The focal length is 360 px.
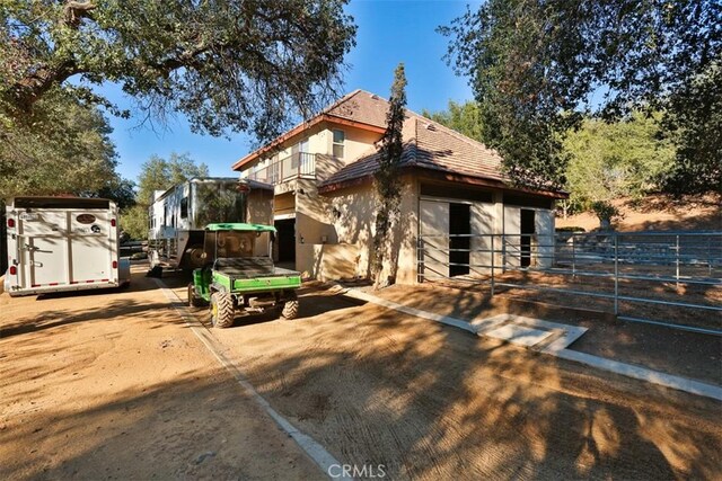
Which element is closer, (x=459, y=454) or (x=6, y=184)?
(x=459, y=454)

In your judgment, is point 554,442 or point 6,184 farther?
point 6,184

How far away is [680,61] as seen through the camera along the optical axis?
6.40 meters

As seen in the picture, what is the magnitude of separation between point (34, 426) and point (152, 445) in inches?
54.1

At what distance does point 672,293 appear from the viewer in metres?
8.27

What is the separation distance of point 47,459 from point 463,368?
442 centimetres

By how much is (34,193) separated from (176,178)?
27302mm

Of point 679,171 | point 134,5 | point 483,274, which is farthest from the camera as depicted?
point 483,274

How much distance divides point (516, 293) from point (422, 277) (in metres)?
3.07

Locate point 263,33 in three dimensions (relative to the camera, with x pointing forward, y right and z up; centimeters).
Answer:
(755, -207, 440)

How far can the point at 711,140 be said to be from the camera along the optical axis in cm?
698

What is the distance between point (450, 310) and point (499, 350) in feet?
7.94

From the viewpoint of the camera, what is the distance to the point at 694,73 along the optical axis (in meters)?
6.46

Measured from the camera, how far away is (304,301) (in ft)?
31.6

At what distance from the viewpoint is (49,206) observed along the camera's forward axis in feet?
31.8

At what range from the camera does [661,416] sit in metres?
3.51

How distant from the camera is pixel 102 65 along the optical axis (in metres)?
5.57

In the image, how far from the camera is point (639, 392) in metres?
4.02

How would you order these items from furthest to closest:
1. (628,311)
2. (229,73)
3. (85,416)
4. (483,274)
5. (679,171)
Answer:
(483,274), (679,171), (229,73), (628,311), (85,416)

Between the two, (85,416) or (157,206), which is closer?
(85,416)

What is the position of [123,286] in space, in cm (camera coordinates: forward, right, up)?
(1202, -801, -156)

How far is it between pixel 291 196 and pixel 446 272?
929cm

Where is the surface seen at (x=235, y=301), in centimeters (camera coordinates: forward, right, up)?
(681, -240, -116)
